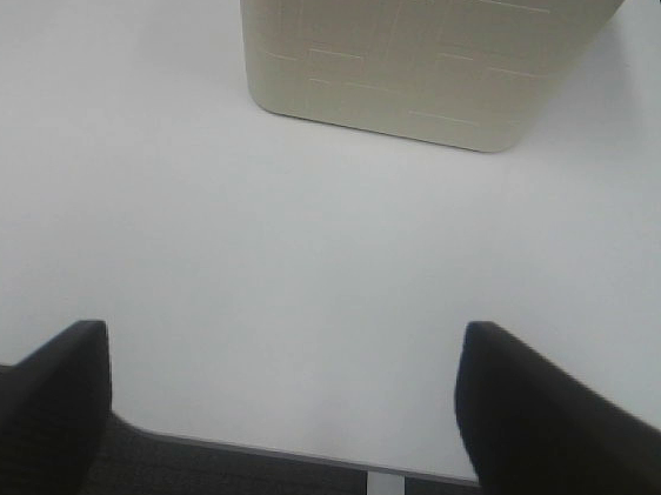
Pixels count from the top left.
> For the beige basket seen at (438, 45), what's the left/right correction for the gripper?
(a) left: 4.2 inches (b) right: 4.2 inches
(b) right: 4.2 inches
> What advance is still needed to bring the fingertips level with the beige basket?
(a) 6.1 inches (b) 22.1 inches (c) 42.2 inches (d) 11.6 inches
(d) 11.6 inches
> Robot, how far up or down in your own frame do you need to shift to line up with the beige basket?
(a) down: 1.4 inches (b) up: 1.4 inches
(b) up: 1.4 inches
